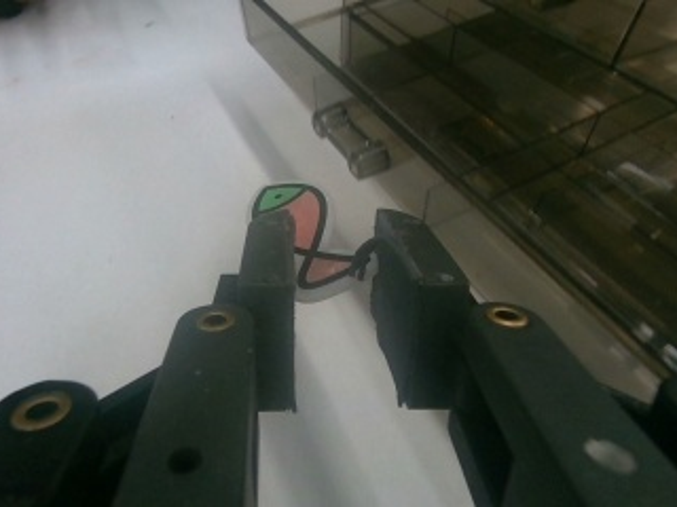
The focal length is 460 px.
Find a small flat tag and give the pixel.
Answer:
(303, 239)

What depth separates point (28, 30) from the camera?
30.6 centimetres

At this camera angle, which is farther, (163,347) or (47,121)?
(47,121)

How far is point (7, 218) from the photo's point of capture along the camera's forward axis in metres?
0.193

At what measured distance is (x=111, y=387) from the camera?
5.76 inches

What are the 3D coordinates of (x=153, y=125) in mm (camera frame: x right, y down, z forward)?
(-99, -68, 237)

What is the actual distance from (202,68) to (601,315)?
258 millimetres

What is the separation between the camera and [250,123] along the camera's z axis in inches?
9.40

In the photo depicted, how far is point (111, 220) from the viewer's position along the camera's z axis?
194 millimetres

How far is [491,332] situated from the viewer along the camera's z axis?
2.75 inches

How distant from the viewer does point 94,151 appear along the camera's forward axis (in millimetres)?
223

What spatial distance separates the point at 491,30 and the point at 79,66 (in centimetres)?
24.3

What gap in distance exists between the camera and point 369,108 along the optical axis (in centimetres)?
14.2

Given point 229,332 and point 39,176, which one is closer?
point 229,332

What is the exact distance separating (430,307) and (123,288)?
0.137 metres

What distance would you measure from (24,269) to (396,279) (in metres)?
0.165

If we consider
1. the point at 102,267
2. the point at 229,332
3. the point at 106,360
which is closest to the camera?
the point at 229,332

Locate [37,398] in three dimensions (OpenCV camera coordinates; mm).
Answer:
(-39, 19, 56)
